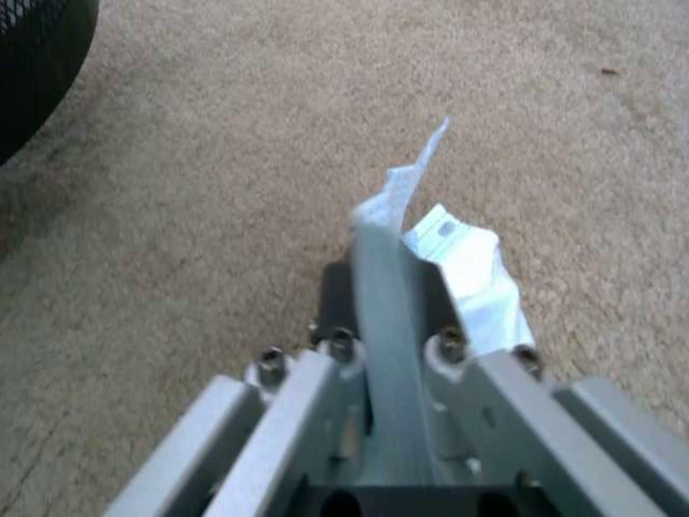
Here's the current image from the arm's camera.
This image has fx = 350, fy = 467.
How far off is the surface at 517,82 from whoever took this picture?
(A) 8 inches
(B) 44 inches
(C) 25 inches
(D) 14 inches
A
Need to know the nearer one: the surface at 645,381 or the surface at 506,59.
(A) the surface at 506,59
(B) the surface at 645,381
B
Compare the depth of the surface at 412,238 and the surface at 123,73; which is closer to the camera?
(A) the surface at 412,238
(B) the surface at 123,73
A
What distance is the surface at 608,347 from the camera at?
(A) 8 inches
(B) 5 inches
B
